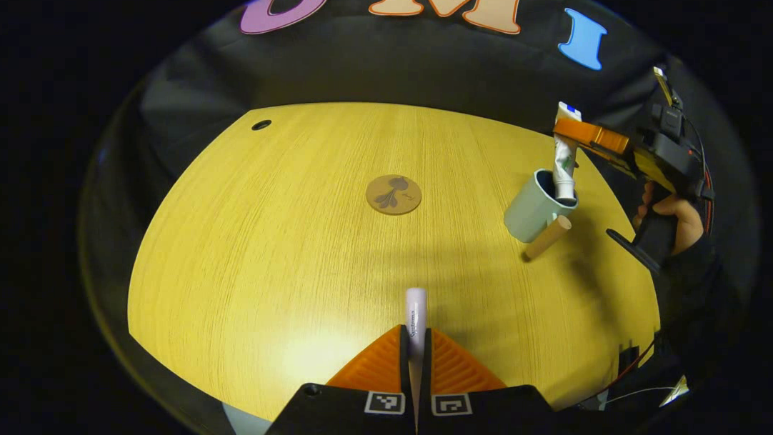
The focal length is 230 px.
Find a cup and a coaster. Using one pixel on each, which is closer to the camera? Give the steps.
Cup: pixel (537, 206), depth ≈ 28.3 cm
Coaster: pixel (394, 194), depth ≈ 33.9 cm
Compare the depths: 28.3 < 33.9
Closer to the camera: cup
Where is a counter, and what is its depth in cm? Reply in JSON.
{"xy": [262, 263], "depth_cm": 24.4}
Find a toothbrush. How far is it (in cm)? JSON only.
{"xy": [416, 311], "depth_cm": 14.3}
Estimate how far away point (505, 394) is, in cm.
6.3
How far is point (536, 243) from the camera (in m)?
0.289
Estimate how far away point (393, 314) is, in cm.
24.6
